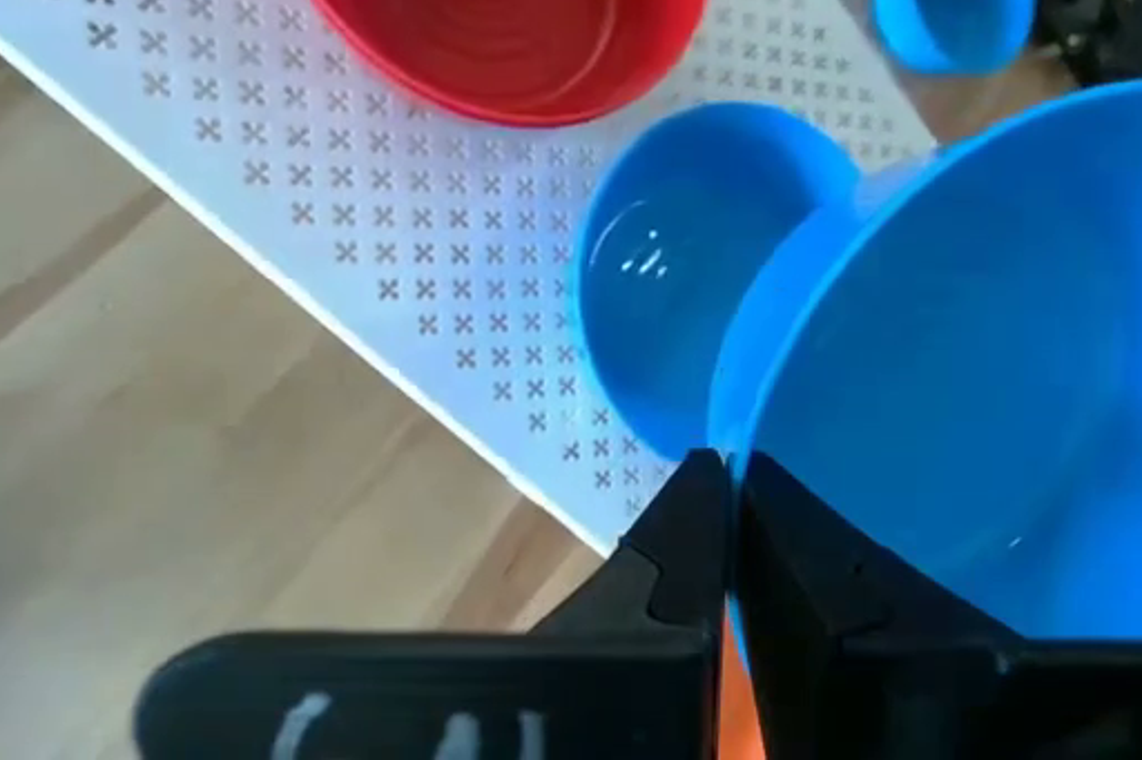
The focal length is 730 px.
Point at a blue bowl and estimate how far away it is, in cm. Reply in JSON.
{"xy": [728, 170], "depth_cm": 26.1}
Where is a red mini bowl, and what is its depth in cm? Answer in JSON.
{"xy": [525, 39], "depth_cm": 23.7}
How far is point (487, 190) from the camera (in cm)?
23.4
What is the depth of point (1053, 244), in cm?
13.5
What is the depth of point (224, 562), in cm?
34.1
